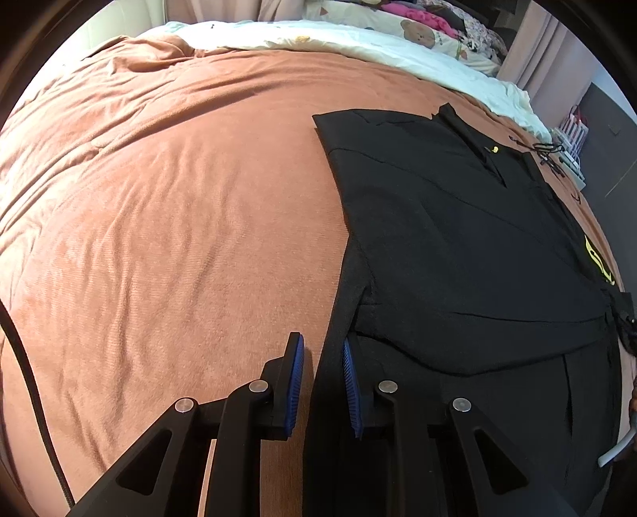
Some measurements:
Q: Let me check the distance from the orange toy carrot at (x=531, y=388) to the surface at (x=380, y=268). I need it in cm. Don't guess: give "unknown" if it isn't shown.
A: unknown
